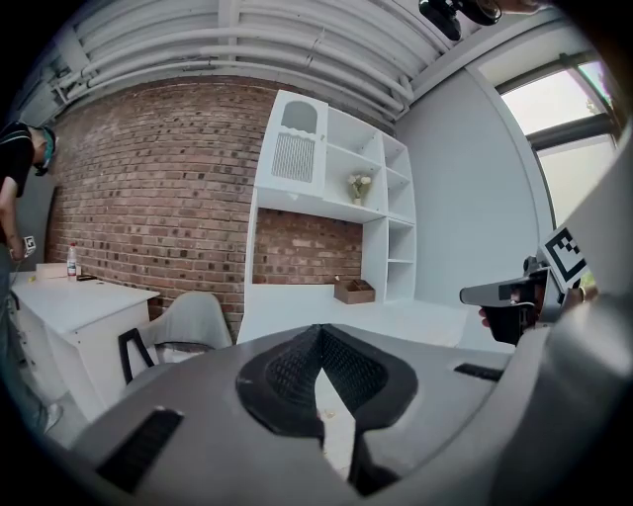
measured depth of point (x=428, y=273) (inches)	40.4
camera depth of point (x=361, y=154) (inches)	40.3
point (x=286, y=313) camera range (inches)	23.4
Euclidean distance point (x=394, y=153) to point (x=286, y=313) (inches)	54.3
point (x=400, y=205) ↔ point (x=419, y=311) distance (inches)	30.2
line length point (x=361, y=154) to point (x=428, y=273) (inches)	42.3
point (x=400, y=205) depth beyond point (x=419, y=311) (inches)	14.9
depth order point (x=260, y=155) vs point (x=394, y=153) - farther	point (x=394, y=153)
